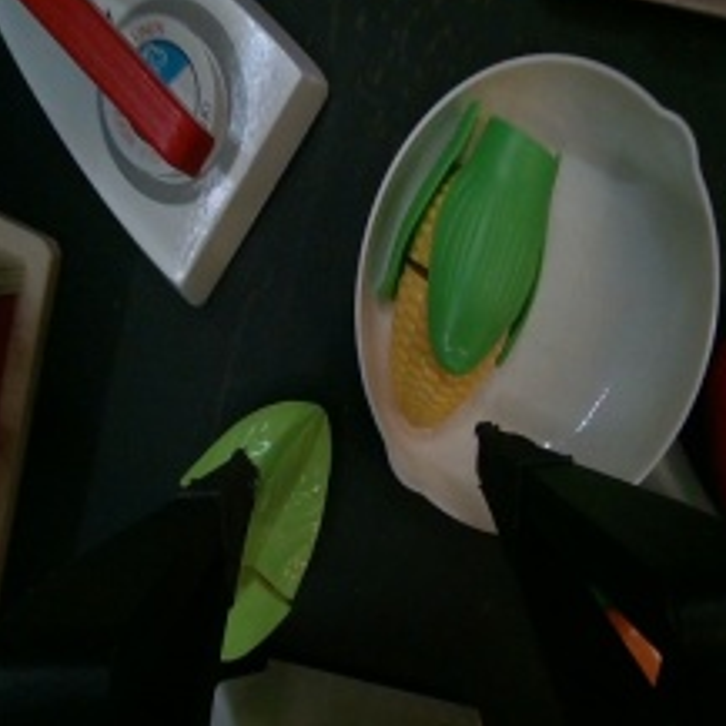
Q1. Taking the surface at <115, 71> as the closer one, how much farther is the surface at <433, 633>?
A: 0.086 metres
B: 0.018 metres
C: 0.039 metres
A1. A

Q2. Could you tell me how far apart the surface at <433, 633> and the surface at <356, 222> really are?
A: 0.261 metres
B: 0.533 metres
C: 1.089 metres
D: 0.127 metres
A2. D

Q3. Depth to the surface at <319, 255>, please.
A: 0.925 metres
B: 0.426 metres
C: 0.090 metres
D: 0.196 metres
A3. D

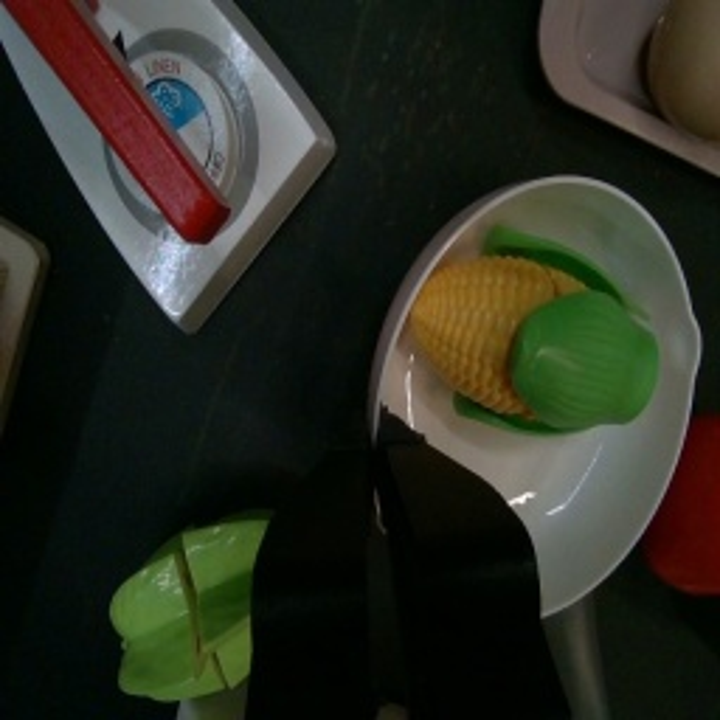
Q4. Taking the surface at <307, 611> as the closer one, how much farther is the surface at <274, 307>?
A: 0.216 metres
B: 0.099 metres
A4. B

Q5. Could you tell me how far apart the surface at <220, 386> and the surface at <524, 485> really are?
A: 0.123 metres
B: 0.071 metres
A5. A

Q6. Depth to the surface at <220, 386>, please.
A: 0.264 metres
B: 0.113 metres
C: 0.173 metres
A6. C

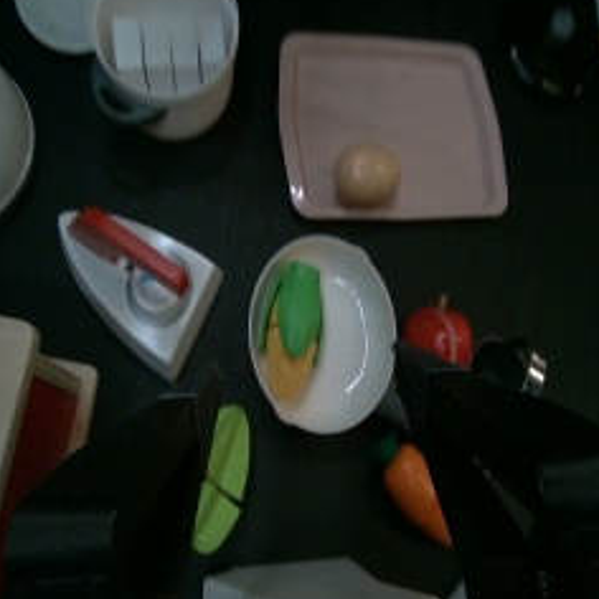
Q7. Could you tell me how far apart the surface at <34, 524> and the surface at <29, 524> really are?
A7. 0.001 metres.

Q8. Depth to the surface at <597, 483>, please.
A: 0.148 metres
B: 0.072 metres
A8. B

